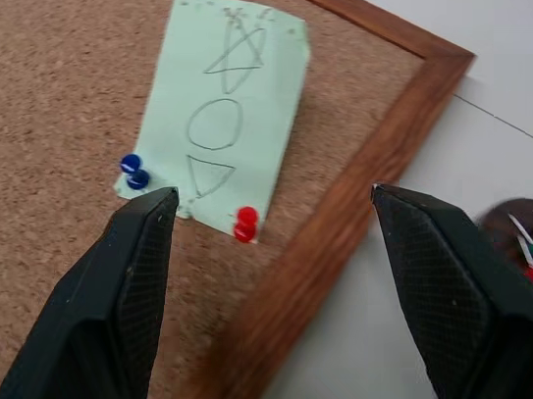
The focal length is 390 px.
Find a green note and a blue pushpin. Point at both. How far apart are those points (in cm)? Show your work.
Green note: at (224, 134), depth ≈ 13.4 cm
Blue pushpin: at (133, 171), depth ≈ 11.9 cm
Gap in the image plane ≈ 3.0 cm
Depth gap = 13.4 - 11.9 = 1.5 cm
Distance = √(gap in the image plane² + depth gap²) = √(3.0² + 1.5²) = 3.4 cm
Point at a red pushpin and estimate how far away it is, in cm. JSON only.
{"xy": [244, 224], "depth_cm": 11.2}
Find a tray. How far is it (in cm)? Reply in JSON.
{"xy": [527, 242], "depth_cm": 12.6}
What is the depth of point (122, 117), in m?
0.143
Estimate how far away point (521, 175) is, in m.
0.159
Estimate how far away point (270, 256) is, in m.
0.119
